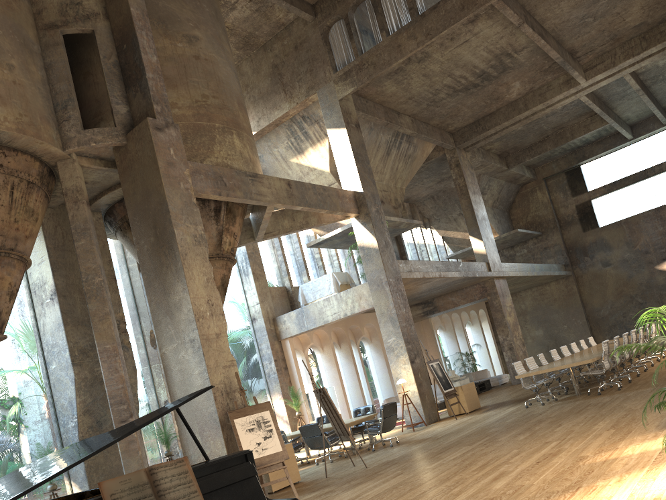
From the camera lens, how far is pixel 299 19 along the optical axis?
1715 cm

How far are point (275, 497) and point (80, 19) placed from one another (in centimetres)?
870

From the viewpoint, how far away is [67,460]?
2.35 meters

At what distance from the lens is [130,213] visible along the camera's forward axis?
10253 mm

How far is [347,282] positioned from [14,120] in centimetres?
1059

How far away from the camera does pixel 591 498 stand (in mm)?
4809

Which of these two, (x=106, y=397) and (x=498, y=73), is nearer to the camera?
(x=106, y=397)

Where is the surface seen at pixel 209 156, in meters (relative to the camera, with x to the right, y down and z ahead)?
(-2.50, -1.87, 12.33)

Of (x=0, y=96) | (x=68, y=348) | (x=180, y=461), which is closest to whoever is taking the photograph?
(x=180, y=461)

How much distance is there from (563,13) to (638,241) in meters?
14.3

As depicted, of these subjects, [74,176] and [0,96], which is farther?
[74,176]

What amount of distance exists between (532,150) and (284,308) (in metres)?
13.7

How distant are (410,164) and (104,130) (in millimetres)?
13087

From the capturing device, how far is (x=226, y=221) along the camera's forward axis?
13078mm

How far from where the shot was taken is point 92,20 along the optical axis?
10.7 meters

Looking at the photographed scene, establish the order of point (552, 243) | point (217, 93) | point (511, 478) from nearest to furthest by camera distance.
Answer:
1. point (511, 478)
2. point (217, 93)
3. point (552, 243)

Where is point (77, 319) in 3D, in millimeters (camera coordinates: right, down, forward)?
(-4995, 1364, 11472)

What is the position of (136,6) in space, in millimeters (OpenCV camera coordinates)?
(-3341, -4094, 10696)

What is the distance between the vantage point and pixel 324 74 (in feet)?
54.3

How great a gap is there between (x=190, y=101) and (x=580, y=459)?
9940 mm

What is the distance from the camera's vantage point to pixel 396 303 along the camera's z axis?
15.1 metres

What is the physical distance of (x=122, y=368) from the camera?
374 inches

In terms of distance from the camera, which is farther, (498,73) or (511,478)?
(498,73)
